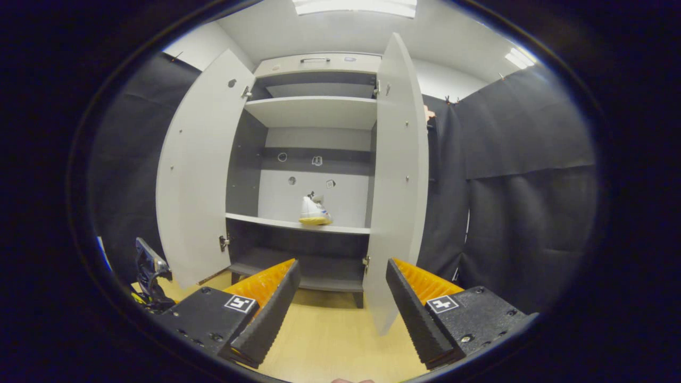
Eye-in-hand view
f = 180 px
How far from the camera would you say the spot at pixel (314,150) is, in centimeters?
73 cm
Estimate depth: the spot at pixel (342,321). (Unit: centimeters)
38 cm
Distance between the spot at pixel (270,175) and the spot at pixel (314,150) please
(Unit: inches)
10 in
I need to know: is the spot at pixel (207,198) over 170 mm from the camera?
Yes
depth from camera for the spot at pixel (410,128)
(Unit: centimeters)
22 cm
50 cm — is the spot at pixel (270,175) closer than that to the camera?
No
